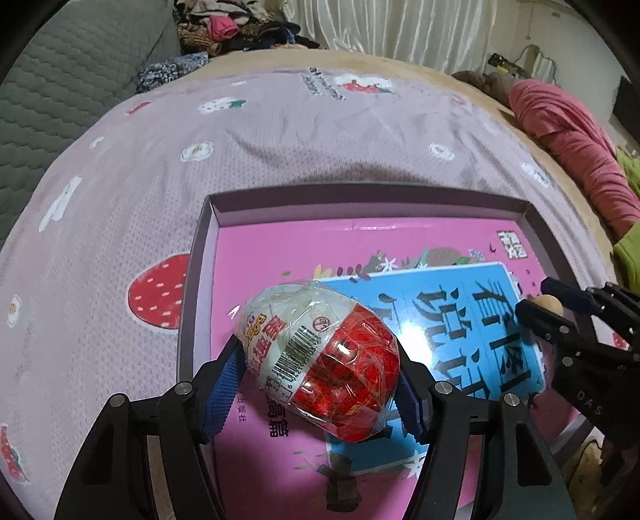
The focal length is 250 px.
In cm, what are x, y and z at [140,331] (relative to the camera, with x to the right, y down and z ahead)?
(-10.9, 3.5, 12.3)

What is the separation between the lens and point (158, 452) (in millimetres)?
87

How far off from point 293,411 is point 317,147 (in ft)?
0.712

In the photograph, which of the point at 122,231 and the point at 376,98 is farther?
the point at 376,98

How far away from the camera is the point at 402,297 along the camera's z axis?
0.147 meters

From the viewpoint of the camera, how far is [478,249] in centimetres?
17.3

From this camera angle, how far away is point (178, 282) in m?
0.143

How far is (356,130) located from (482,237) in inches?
6.95

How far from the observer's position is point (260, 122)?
0.245 m

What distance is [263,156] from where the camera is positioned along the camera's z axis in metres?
0.204

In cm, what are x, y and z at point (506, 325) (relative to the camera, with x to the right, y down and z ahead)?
(13.9, 3.8, 13.9)

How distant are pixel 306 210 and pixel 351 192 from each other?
34 mm

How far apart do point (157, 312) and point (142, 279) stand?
0.101 ft

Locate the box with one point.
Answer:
(532, 224)

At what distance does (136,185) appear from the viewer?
0.185 metres

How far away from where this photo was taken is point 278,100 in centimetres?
29.1

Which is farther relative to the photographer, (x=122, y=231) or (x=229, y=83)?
(x=229, y=83)

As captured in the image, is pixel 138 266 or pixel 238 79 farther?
pixel 238 79
